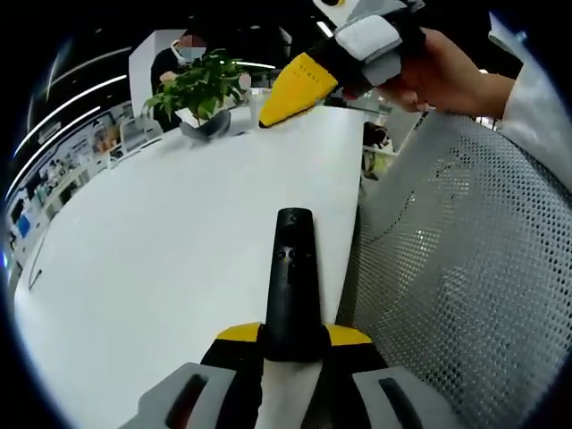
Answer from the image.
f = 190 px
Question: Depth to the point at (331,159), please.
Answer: ~35.5 cm.

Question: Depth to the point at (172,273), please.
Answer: ~15.8 cm.

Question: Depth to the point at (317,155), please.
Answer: ~36.9 cm.

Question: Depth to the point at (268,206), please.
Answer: ~23.8 cm.

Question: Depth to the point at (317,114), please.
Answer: ~80.8 cm.

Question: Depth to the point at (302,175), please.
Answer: ~29.9 cm.

